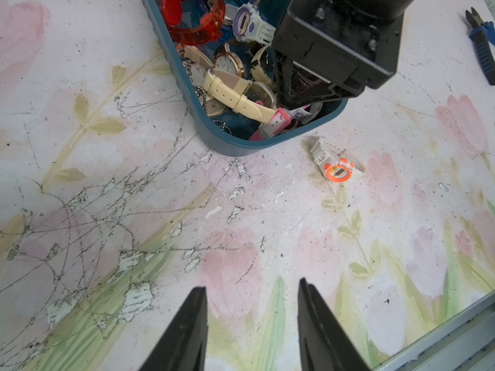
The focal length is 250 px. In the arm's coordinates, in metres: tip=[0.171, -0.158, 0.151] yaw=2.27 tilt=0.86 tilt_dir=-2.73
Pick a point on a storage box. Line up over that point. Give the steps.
Storage box: at (238, 145)
Spot straight below the gripper: (202, 274)
Gap right in the image ~ 0.013 m
Gap up in the image ~ 0.091 m
Image right, in the arm's axes = (cos(yaw), sin(yaw)) = (cos(2.27), sin(2.27)) = (-0.644, 0.765)
Image up, in the arm's axes = (-sin(yaw), cos(yaw)) = (-0.765, -0.644)
Move = gap right * image right + gap up * image up = 0.013 * (-0.644, 0.765) + 0.091 * (-0.765, -0.644) = (-0.078, -0.049) m
Target = tip + move = (0.171, -0.158) + (-0.078, -0.049) = (0.093, -0.207) m
Length of the move = sqrt((-0.078)**2 + (-0.049)**2) = 0.092 m
Lined up before the move (within 0.02 m)? 0.092 >= 0.02, so no
